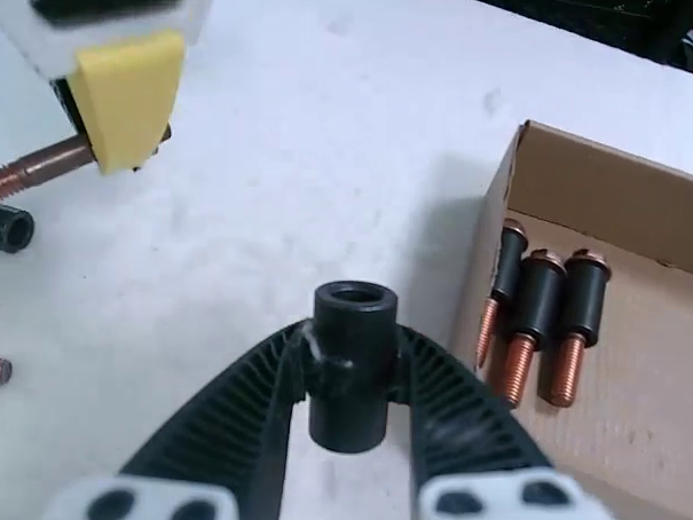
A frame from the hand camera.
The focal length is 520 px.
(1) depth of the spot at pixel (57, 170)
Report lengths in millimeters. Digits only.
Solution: 155
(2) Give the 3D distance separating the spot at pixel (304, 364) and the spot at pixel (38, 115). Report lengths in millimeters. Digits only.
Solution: 205
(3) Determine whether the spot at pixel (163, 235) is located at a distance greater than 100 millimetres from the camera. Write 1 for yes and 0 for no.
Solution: 1
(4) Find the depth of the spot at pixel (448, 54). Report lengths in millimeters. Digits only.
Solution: 330
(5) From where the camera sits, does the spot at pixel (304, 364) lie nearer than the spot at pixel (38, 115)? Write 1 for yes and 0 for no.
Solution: 1
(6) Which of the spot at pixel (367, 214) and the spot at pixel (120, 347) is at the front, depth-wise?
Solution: spot at pixel (120, 347)
